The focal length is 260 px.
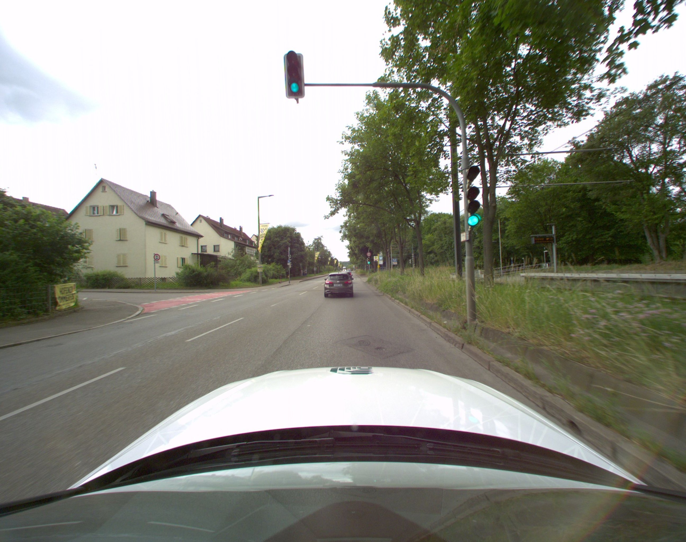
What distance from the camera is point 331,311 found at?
10.1 metres

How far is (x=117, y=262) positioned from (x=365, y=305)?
31264 mm

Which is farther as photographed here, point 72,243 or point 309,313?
point 72,243

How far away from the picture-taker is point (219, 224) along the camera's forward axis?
53.1 metres

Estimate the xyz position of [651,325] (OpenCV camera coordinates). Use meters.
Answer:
(3.19, 0.58, 2.69)

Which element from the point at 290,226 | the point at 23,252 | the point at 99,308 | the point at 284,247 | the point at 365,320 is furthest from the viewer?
the point at 290,226

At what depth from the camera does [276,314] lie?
9.44 m

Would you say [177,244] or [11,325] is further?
[177,244]

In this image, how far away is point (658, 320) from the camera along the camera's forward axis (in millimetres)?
2692

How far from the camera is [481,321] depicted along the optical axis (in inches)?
208

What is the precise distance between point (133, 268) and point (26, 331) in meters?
25.2

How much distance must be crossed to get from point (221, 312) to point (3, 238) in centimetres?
794

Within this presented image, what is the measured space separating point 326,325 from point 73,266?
12960 mm

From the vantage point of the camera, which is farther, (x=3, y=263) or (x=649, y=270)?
(x=649, y=270)

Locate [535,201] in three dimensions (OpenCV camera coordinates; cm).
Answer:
(1778, -635, 2431)

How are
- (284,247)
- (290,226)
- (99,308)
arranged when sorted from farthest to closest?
(290,226)
(284,247)
(99,308)

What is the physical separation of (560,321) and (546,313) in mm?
896

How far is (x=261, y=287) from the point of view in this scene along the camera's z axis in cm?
2993

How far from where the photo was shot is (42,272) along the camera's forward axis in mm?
10096

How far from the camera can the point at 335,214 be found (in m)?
16.7

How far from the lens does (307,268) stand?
229ft

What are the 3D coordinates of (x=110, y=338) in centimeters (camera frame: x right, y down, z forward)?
(-635, 182, 687)

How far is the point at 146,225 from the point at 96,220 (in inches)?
210
